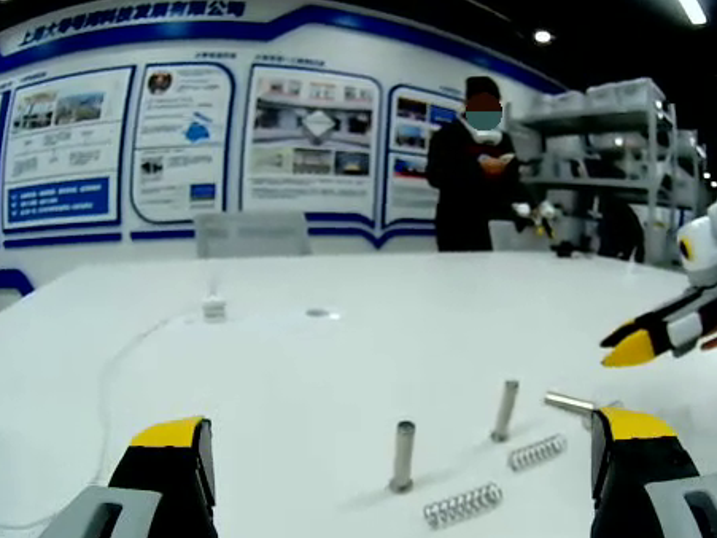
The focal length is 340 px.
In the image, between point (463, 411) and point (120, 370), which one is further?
point (120, 370)

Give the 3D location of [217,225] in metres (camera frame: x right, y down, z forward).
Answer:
(-0.482, -0.144, 1.067)

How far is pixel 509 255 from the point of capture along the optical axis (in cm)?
129.7

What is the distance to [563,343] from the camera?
1.430ft

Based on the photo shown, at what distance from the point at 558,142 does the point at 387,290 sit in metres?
3.147

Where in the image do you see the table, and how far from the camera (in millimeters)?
(469, 311), 598 millimeters

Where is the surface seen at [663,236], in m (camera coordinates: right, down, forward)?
(2.216, -0.231, 1.707)

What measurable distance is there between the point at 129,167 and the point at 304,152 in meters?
1.213

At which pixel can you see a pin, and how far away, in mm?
(401, 457), 192 mm

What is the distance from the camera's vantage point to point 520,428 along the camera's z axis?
10.08 inches

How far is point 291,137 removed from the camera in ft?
6.896

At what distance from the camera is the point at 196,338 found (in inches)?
17.17

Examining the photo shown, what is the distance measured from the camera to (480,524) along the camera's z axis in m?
0.159

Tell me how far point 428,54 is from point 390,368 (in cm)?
269.4

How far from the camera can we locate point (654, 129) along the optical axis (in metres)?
1.376

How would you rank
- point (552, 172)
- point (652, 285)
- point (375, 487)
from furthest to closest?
point (552, 172) > point (652, 285) > point (375, 487)

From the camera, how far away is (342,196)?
91.15 inches

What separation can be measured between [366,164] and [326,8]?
50.25 inches

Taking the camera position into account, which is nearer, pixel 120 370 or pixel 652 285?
pixel 120 370
